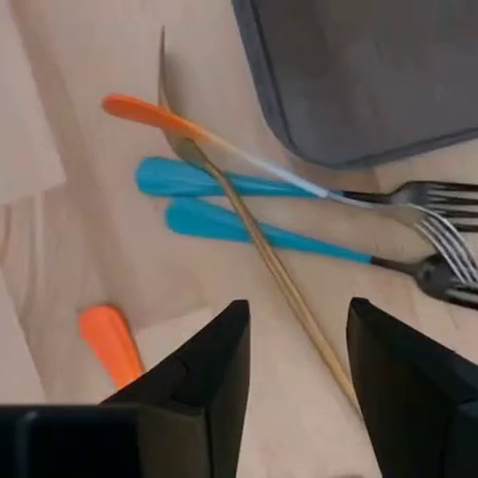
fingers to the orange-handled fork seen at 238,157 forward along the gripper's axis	109 millimetres.
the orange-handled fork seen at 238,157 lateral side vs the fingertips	Left.
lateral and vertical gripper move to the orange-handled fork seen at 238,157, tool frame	Left by 22 millimetres, up by 21 millimetres.
